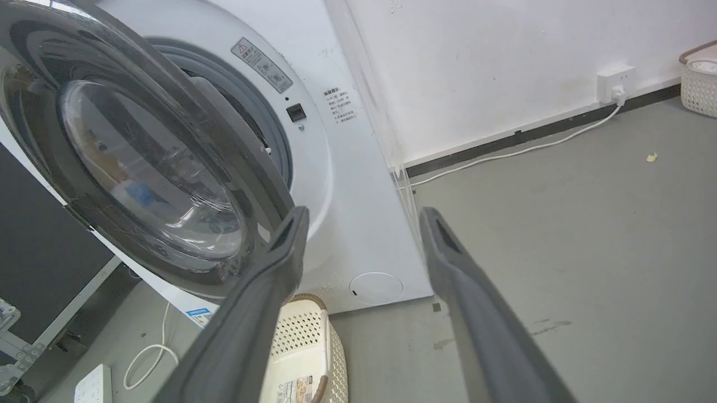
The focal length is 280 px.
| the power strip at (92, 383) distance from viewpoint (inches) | 30.4 |
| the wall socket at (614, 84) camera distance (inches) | 31.4 |
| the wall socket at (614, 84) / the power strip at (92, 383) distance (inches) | 71.7 |
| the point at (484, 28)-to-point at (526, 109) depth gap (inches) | 4.6 |
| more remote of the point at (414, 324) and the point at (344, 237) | point at (414, 324) |
